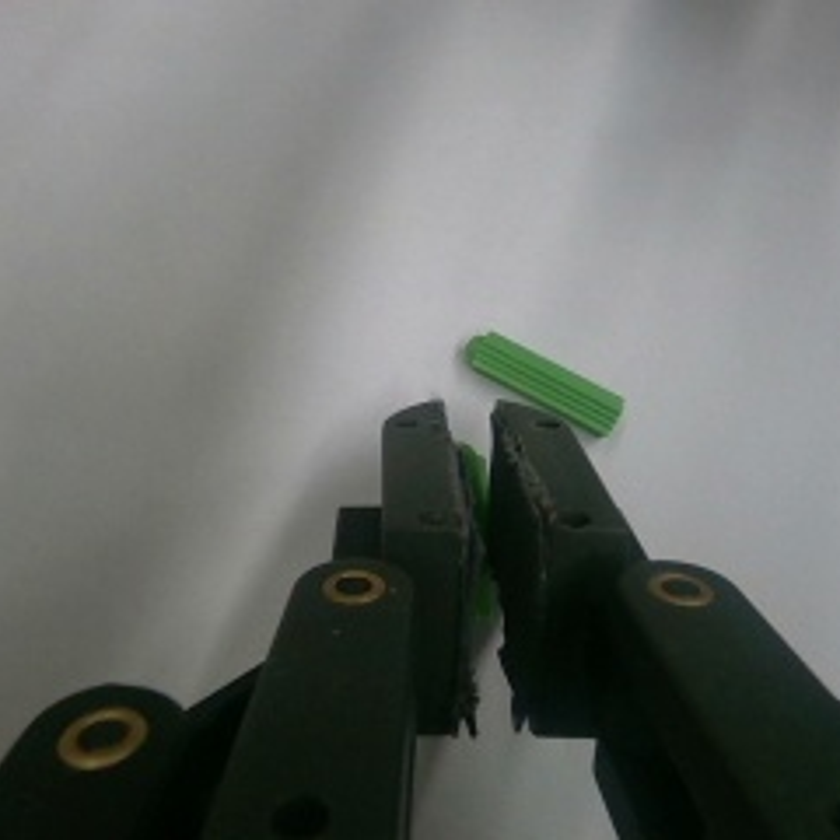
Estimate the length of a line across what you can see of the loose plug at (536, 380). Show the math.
True size: about 2.7 cm
Edge pixels: (465, 344), (618, 421)
Size in the image = sqrt((618 - 465)^2 + (421 - 344)^2) = 171 px
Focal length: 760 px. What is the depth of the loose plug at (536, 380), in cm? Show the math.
Depth = focal length * true size / size in the image = 760 * 2.7 / 171 = 12.0 cm
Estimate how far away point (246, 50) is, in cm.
14.4
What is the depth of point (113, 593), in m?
0.11
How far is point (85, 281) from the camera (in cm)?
12.3
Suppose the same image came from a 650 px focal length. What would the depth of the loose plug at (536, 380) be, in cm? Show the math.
Depth = focal length * true size / size in the image = 650 * 2.7 / 171 = 10.3 cm
